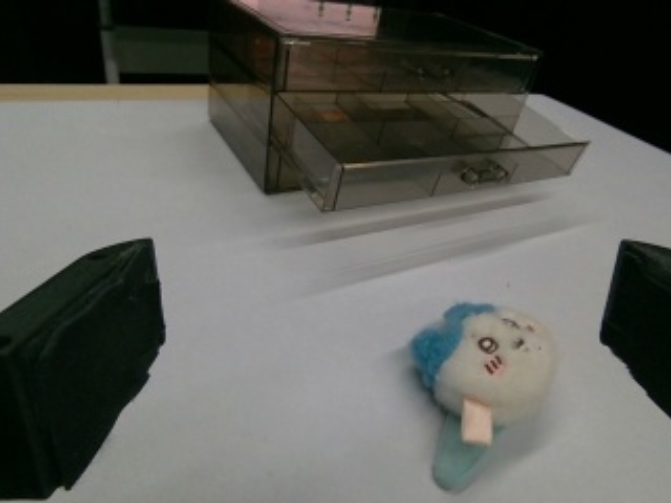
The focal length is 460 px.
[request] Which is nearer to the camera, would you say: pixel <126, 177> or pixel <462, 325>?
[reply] pixel <462, 325>
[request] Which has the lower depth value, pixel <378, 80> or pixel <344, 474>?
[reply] pixel <344, 474>
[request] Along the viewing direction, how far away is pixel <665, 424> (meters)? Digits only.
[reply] 0.209
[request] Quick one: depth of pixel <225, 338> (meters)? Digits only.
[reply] 0.209
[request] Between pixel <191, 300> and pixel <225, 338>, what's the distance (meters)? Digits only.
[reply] 0.030
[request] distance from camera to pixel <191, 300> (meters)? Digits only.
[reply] 0.224
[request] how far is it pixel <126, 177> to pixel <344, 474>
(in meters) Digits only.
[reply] 0.235
